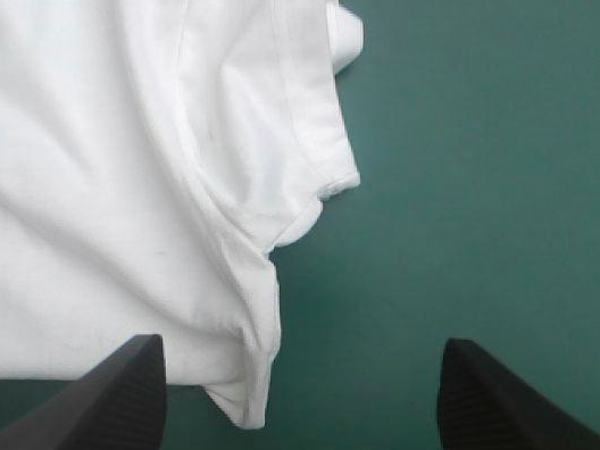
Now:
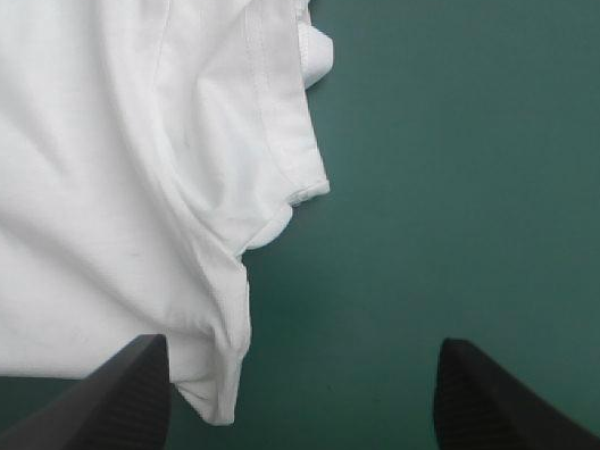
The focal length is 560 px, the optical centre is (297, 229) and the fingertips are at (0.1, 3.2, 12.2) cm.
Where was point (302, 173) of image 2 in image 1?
[332, 165]
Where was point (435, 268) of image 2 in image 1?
[468, 265]
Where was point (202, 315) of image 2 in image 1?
[231, 316]
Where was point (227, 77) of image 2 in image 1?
[253, 64]
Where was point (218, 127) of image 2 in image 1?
[244, 118]
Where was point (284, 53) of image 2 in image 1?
[312, 37]
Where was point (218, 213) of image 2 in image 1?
[246, 208]
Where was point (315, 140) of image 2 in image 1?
[344, 130]
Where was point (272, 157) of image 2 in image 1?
[300, 148]
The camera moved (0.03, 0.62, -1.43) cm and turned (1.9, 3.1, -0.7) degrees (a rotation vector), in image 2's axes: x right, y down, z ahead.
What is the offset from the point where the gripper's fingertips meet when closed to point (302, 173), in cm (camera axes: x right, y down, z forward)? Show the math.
Match in image 1: (332, 165)
Lens distortion: small, but there's too little parallax to triangulate reliably
Depth by eye ≈ 25.8 cm
Right of the camera = (x - centre x) · depth / focal length = (302 - 297) · 25.8 / 560 = 0.2 cm
Down from the camera = (y - centre y) · depth / focal length = (173 - 229) · 25.8 / 560 = -2.6 cm
From the fingertips = (right, down, depth) - fingertips = (0.2, -2.6, 25.8) - (0.1, 3.2, 12.2) = (0.1, -5.8, 13.6) cm
Between the fingers? no
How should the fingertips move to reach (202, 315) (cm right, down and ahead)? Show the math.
Match in image 1: (231, 316)
Lens distortion: small
With the camera's turn undone = (231, 316) rotated by (-1.9, -3.1, 0.7) degrees = (198, 335)
Disparity in y = 335 - 315 = 20 px
Pixels from centre = 335 - 229 = 106 px
Depth = (focal length · move down - pixels from centre · move ahead) / disparity = (560 · 0.62 - 106 · (-1.43)) / 20 = (347.2 - (-151.58)) / 20 = 498.78 / 20 = 24.9 cm
Right of the camera = (x - centre x) · depth / focal length = (202 - 297) · 24.9 / 560 = -4.2 cm
Down from the camera = (y - centre y) · depth / focal length = (315 - 229) · 24.9 / 560 = 3.8 cm
From the fingertips = (right, down, depth) - fingertips = (-4.2, 3.8, 24.9) - (0.1, 3.2, 12.2) = (-4.3, 0.6, 12.7) cm
Between the fingers? no
